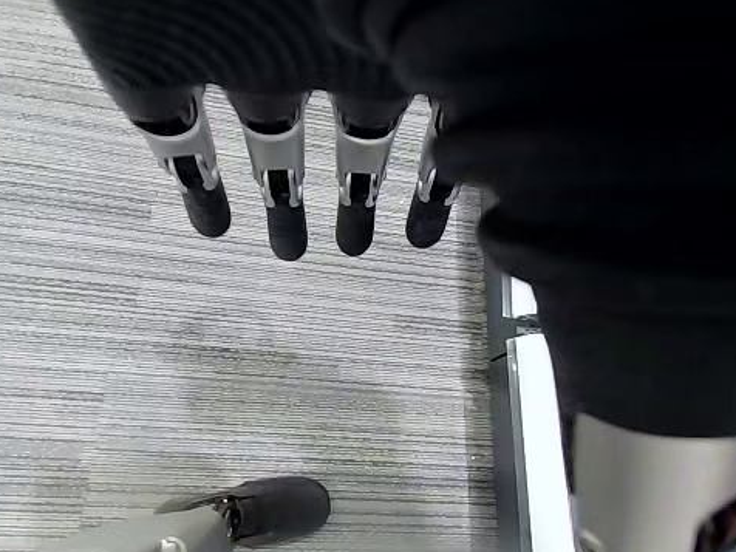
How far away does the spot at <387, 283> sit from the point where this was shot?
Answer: Approx. 59 centimetres.
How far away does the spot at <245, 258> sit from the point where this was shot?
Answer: Approx. 56 centimetres.
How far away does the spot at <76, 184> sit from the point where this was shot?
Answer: Approx. 55 centimetres.
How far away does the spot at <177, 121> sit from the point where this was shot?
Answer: Approx. 11 centimetres.
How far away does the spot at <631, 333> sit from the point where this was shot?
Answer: Approx. 6 centimetres.
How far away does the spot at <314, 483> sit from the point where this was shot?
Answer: Approx. 48 centimetres.
